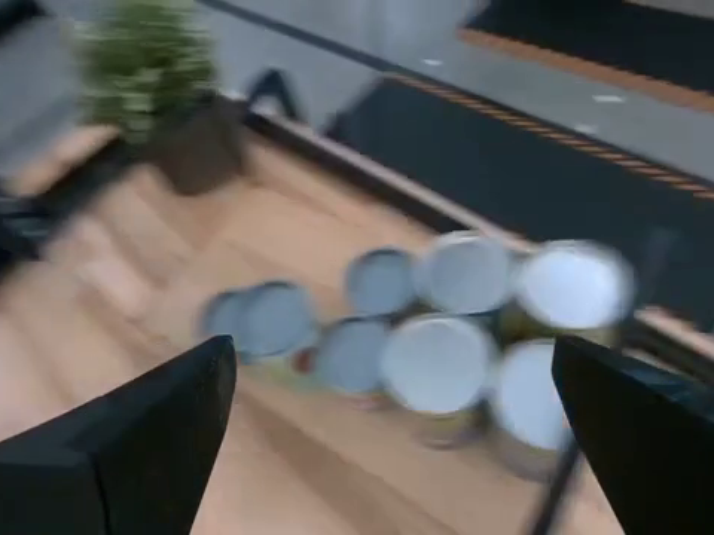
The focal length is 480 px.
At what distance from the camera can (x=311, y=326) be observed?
0.366 metres

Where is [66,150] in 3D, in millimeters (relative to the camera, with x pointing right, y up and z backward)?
(-441, 177, -731)

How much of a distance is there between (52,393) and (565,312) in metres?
0.521

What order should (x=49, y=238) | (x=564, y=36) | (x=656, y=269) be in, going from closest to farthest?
1. (x=49, y=238)
2. (x=656, y=269)
3. (x=564, y=36)

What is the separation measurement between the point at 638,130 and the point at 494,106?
1.629 feet

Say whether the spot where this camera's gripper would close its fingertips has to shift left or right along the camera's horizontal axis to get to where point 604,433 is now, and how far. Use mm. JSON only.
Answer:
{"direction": "right", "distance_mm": 35}

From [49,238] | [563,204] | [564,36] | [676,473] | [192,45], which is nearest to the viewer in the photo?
[676,473]

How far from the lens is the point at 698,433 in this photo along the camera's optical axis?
0.223 ft

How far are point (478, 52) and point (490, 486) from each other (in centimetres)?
200.9

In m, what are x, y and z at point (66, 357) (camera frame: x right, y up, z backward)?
(-0.328, -0.102, -0.543)

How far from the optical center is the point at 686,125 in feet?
5.260

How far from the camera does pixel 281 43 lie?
231.7 cm

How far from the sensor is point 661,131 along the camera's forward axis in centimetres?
161.2

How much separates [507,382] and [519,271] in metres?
0.081

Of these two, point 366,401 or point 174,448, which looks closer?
point 174,448

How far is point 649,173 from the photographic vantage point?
151.2 centimetres

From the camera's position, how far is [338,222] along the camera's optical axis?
1.699 ft

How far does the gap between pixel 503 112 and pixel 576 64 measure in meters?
0.371

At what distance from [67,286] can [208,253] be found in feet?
0.718

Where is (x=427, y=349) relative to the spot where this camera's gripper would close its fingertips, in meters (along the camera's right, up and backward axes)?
(0.035, -0.034, -0.207)

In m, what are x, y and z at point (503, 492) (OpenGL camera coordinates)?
(0.107, -0.164, -0.348)

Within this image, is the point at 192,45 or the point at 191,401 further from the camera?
the point at 192,45

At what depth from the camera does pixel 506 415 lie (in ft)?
0.930

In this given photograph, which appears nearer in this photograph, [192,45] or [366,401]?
[366,401]

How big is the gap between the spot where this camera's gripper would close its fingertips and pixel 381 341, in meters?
0.260

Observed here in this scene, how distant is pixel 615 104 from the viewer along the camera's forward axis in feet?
5.619

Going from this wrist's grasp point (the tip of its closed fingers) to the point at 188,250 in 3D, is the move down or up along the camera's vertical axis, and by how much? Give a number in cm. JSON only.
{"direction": "up", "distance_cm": 4.0}
